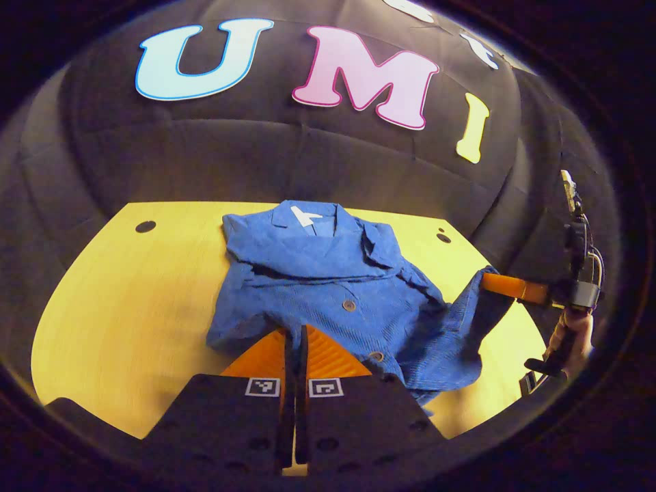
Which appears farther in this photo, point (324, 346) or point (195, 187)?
point (195, 187)

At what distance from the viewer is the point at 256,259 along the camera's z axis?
31.1cm

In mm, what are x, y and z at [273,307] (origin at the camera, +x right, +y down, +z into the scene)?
(-74, 97, 287)

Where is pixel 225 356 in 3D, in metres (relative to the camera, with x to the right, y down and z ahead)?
(-0.118, 0.153, 0.212)

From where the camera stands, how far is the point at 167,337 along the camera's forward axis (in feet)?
0.67

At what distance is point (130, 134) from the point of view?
30.9 cm

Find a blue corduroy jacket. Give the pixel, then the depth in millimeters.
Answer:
(322, 273), 337 millimeters

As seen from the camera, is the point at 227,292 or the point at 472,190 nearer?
the point at 227,292

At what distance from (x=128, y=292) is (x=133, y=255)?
0.11 meters

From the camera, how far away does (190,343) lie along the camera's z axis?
21.0cm

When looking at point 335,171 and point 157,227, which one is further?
point 335,171

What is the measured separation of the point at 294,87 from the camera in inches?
14.68

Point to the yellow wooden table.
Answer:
[131, 287]

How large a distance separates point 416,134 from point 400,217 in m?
0.31

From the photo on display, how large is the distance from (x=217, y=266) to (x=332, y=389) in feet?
1.09

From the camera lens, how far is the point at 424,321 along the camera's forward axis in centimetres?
32.1

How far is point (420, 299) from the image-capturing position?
1.185ft

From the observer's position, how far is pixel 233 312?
0.26 metres

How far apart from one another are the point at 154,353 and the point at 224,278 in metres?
0.17
